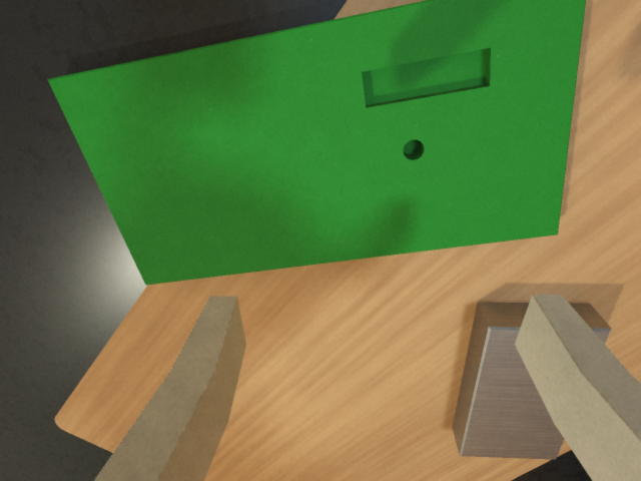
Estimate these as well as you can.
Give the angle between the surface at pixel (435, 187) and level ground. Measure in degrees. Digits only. 0
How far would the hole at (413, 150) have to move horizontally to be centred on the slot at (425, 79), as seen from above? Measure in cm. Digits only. 2
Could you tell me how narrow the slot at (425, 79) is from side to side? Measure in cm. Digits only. 1
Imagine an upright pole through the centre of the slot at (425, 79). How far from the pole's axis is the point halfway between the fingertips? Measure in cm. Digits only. 4
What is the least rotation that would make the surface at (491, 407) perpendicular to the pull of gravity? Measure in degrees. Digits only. 0
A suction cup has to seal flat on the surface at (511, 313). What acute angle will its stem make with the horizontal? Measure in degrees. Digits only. 0
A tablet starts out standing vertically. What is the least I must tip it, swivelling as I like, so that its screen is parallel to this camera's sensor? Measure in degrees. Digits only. 61
